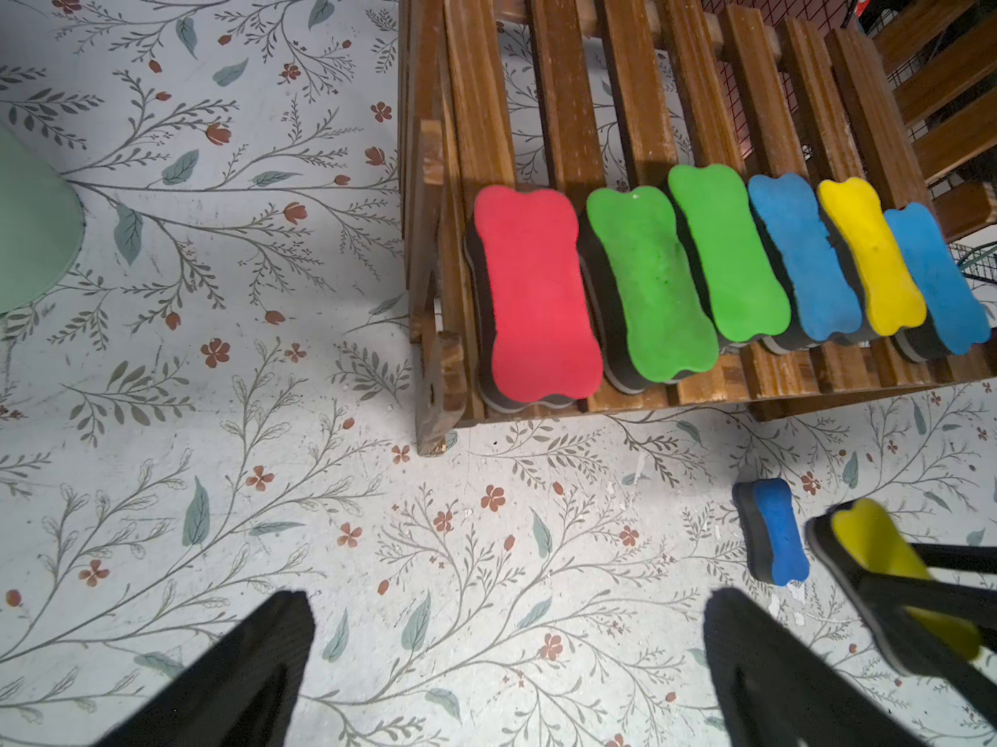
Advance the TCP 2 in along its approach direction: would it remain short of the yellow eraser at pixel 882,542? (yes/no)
yes
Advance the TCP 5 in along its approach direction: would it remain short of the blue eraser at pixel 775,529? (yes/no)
yes
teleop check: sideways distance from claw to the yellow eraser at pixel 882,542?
About 17.5 cm right.
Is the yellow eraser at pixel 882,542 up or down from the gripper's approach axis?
It's down.
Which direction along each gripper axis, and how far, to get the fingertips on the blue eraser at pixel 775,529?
Shift 20.3 cm right, 14.8 cm down and 16.4 cm forward.
